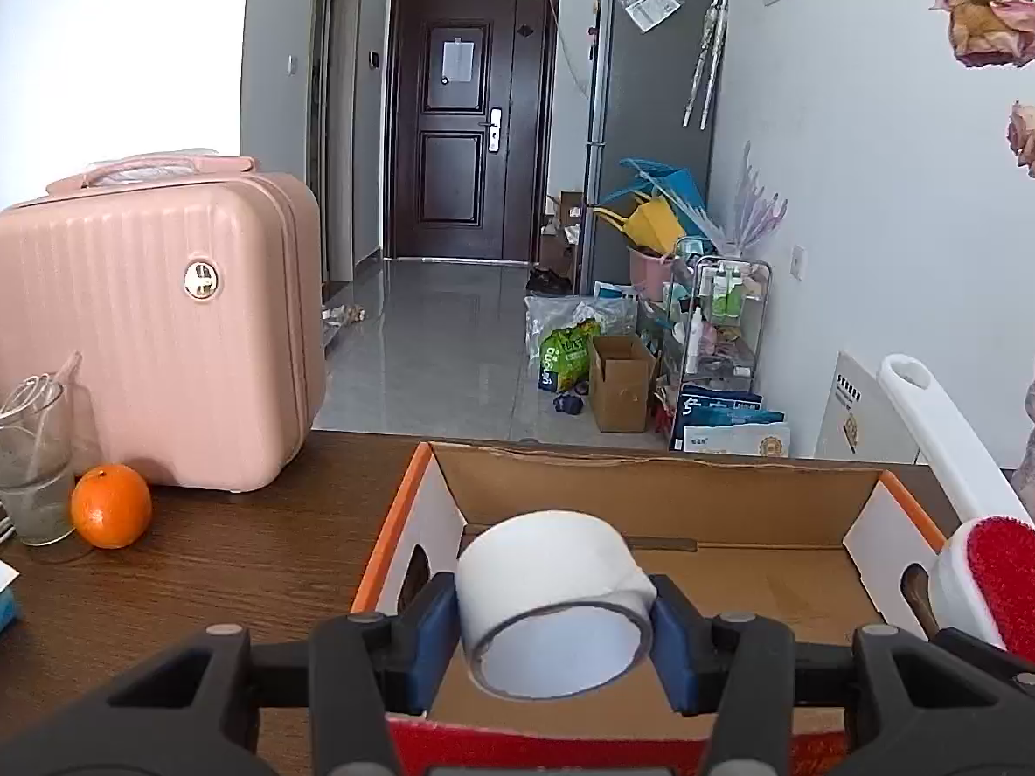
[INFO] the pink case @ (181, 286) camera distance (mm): 383
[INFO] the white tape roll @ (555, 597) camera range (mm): 124
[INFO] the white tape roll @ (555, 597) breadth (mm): 40
